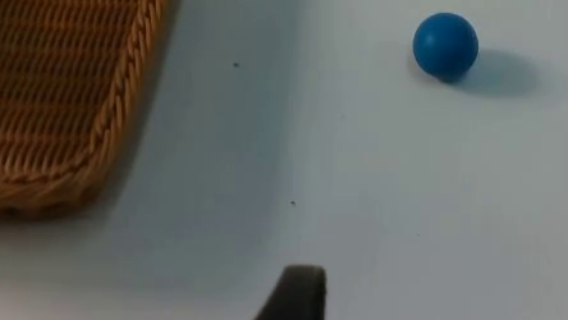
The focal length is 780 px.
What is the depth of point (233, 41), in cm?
52.4
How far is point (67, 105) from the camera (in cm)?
48.0
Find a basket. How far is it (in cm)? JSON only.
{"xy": [53, 14], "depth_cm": 53.0}
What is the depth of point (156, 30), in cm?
45.8
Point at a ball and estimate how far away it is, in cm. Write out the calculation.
Pixel: (447, 46)
Edges: (417, 28), (474, 63)
Span in pixels = sqrt((474 - 417)^2 + (63 - 28)^2) = 67 px
True span: about 4.2 cm
Depth = focal length * true span / span in pixels = 780 * 4.2 / 67 = 48.9 cm
